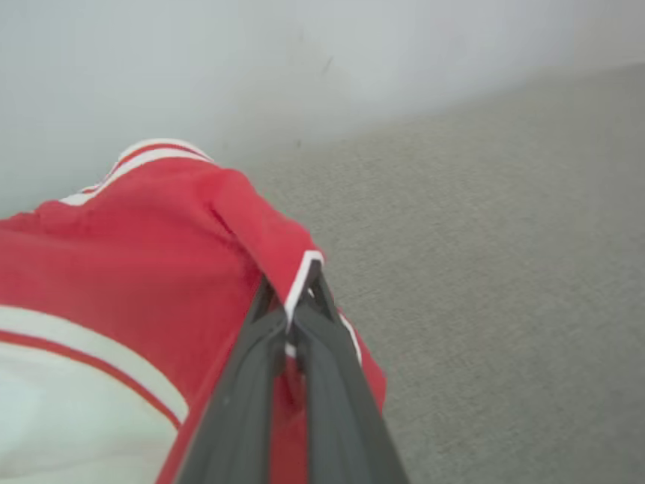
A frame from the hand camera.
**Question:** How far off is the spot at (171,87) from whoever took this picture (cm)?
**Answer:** Close to 33.4cm.

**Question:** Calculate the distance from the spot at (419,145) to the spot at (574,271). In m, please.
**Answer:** I get 0.150m.

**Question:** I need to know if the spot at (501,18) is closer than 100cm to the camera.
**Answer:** yep

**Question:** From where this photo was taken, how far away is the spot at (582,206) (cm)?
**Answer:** The spot at (582,206) sits about 26.8cm away.

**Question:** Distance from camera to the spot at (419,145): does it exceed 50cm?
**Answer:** nope

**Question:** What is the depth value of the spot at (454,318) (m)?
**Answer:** It's 0.199m away.

